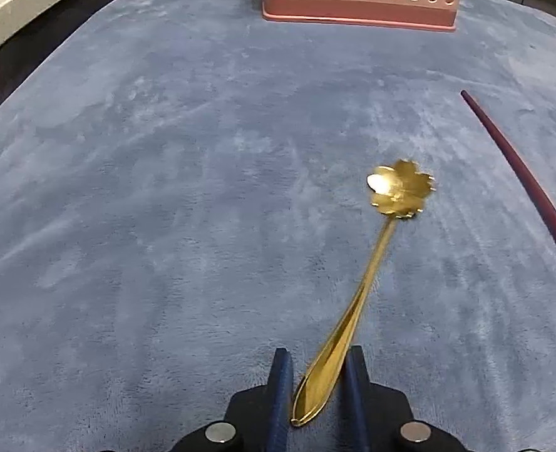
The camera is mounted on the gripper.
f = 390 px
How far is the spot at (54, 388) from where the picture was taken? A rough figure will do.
12 cm
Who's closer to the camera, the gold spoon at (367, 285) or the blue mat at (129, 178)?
the gold spoon
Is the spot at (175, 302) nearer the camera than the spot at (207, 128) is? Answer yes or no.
yes
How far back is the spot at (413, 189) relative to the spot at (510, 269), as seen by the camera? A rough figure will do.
3 cm
